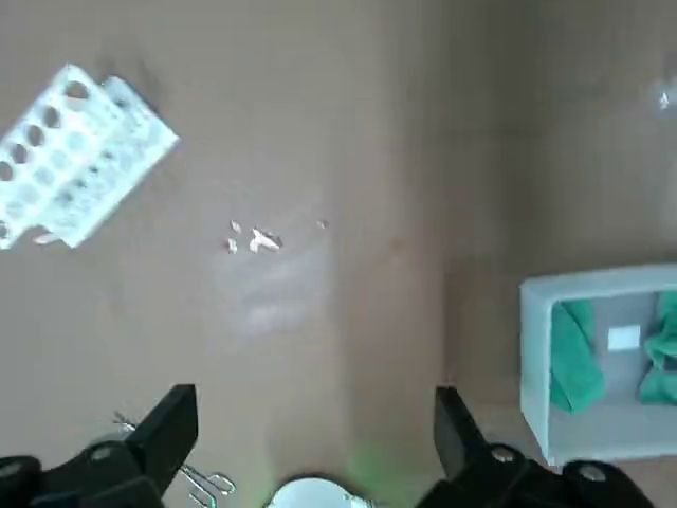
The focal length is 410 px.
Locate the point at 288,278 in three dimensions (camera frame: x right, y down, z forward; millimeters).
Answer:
(-74, 27, 584)

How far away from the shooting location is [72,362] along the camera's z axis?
2.048 feet

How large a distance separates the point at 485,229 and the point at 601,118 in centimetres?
19.8

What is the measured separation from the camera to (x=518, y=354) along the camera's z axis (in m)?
0.62

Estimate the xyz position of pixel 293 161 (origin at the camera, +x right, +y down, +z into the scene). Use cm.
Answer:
(-6.1, -12.8, 53.5)

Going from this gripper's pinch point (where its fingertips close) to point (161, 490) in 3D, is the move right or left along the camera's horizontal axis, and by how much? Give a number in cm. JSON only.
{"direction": "left", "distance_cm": 4.2}

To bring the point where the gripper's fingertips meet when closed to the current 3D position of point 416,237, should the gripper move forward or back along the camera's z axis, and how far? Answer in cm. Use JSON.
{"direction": "forward", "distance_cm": 40.9}

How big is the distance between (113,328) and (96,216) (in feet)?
0.56

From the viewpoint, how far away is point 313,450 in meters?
0.67

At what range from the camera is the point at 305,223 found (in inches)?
22.05

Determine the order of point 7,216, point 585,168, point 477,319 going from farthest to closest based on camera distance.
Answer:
point 477,319 > point 585,168 > point 7,216

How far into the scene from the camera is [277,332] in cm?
60.9

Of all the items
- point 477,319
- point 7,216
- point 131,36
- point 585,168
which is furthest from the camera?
point 477,319

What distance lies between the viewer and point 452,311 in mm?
599

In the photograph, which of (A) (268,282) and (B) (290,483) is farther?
(B) (290,483)

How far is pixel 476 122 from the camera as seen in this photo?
1.707ft

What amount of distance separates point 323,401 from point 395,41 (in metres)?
0.52

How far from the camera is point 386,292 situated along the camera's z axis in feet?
1.94

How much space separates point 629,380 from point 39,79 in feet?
3.04

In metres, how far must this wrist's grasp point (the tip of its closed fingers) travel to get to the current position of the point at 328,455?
0.59

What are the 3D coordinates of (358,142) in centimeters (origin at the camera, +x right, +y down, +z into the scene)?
(2.3, -15.1, 52.8)

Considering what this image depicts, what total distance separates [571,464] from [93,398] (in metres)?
0.73

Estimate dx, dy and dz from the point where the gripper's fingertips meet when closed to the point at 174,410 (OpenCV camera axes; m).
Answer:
(-0.042, -0.006, -0.034)

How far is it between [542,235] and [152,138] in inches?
20.98

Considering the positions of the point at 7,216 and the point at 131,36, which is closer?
the point at 7,216

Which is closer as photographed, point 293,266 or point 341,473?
point 293,266

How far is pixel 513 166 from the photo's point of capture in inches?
21.11
